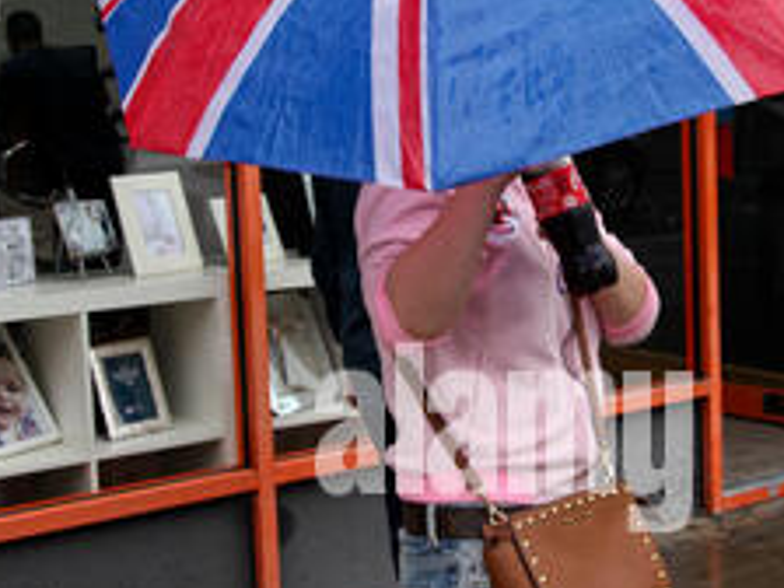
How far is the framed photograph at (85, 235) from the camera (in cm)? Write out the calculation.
Opposite edges: (83, 199), (83, 267)
Real size ≈ 21.0 cm
Size in pixels = 267 - 199 = 68 px
Focal length ≈ 1650 px
Depth = focal length × real size / size in pixels = 1650 × 21.0 / 68 = 509.6 cm
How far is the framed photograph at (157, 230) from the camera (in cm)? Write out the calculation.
Opposite edges: (145, 173), (169, 275)
Real size ≈ 33.0 cm
Size in pixels = √((169 - 145)² + (275 - 173)²) = 105 px
Depth = focal length × real size / size in pixels = 1650 × 33.0 / 105 = 518.6 cm
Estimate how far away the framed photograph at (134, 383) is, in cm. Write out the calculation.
Opposite edges: (116, 341), (140, 436)
Real size ≈ 31.1 cm
Size in pixels = √((140 - 116)² + (436 - 341)²) = 98 px
Depth = focal length × real size / size in pixels = 1650 × 31.1 / 98 = 523.6 cm
